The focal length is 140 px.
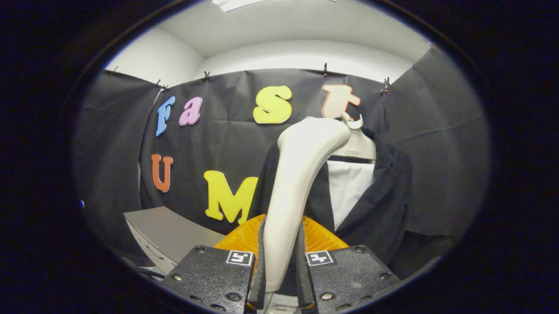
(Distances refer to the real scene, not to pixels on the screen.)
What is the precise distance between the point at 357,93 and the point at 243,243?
0.789 metres

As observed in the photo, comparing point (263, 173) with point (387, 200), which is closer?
point (387, 200)

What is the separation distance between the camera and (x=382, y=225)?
0.753ft

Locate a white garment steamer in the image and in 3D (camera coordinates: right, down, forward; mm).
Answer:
(297, 174), at (12, 15, 125)

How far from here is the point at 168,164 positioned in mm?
700

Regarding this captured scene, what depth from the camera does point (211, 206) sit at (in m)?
0.638

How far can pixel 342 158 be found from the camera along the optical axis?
1.021 ft

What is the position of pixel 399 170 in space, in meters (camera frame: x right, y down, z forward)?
(0.286, 0.030, 0.257)

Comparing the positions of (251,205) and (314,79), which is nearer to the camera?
(251,205)

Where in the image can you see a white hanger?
(358, 146)

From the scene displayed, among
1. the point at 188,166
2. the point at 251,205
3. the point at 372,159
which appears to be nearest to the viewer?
the point at 372,159

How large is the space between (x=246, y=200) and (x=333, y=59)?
1024 millimetres

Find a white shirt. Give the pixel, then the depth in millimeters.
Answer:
[350,187], 284 millimeters

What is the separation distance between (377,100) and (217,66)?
3.524ft

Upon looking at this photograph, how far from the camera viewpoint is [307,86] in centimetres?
61.8

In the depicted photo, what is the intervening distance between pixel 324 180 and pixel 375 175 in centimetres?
12.0

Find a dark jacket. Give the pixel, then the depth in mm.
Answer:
[384, 196], 242 mm

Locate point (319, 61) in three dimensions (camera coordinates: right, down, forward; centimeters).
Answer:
(21.1, -66.2, 60.7)

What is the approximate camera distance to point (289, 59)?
0.634 m

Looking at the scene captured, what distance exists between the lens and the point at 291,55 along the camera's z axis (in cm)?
63.3

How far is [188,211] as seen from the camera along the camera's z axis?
669mm
